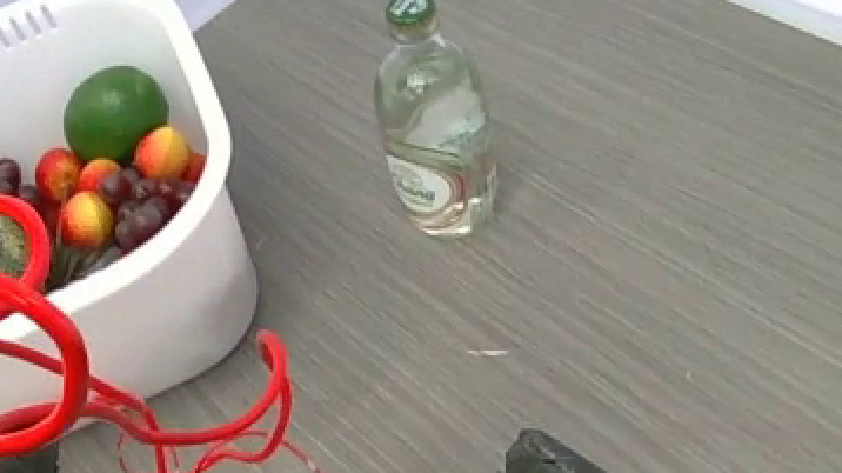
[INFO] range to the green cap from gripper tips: 38.7 centimeters.
